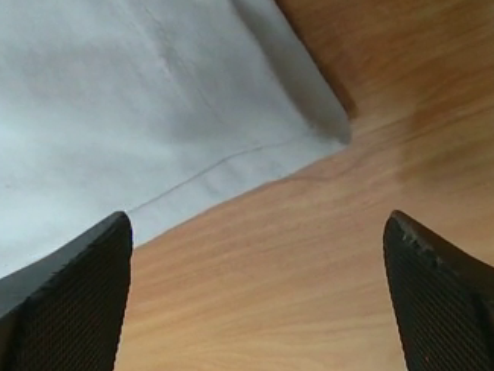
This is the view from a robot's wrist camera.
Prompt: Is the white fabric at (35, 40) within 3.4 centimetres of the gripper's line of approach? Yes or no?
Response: No.

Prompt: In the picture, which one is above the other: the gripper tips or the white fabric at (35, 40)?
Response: The white fabric at (35, 40).

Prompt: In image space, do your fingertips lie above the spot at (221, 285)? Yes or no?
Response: Yes.

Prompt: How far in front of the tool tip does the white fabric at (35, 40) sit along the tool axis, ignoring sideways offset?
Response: About 0.046 metres.

